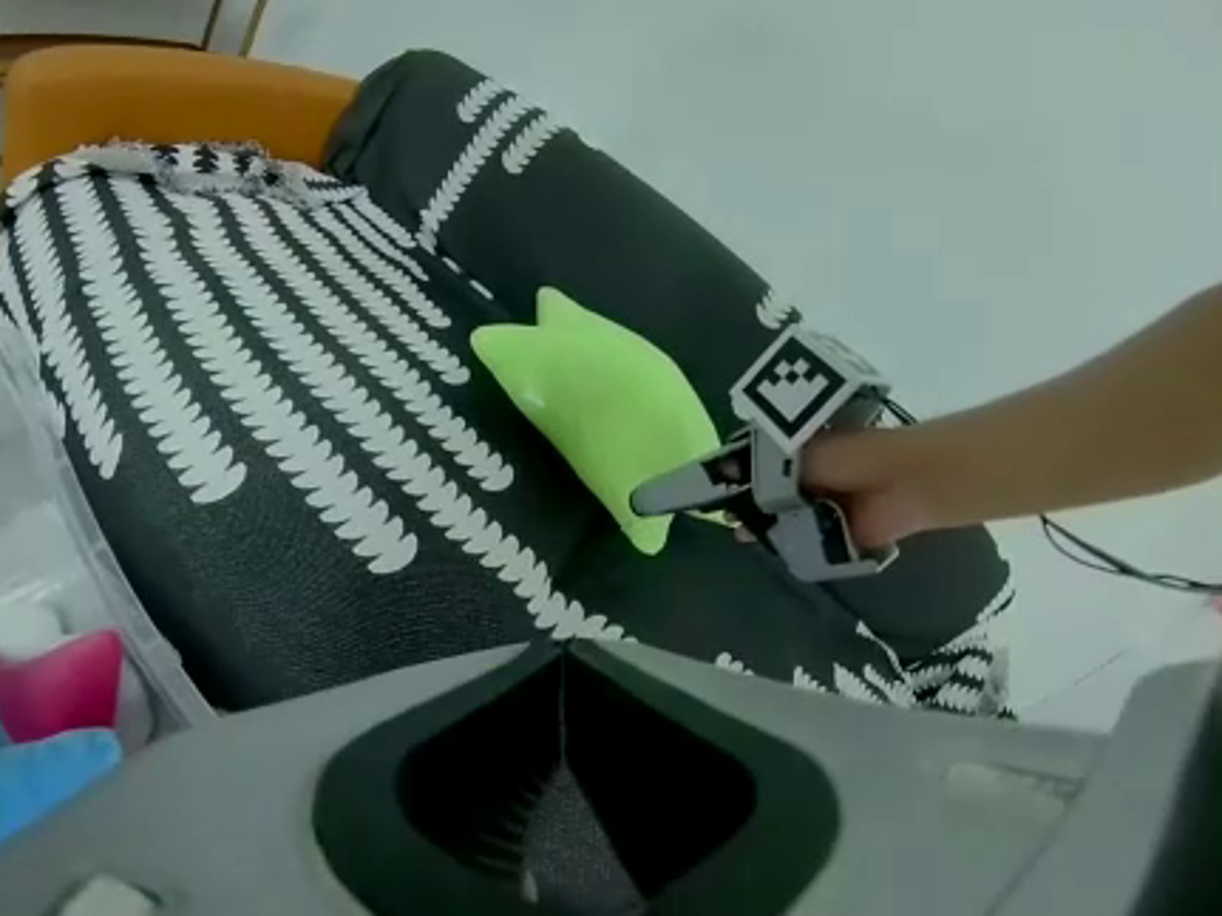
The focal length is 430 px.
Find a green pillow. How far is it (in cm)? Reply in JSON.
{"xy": [622, 415], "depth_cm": 42.8}
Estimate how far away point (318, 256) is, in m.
0.485
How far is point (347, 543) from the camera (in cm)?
29.6
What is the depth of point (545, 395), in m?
0.419
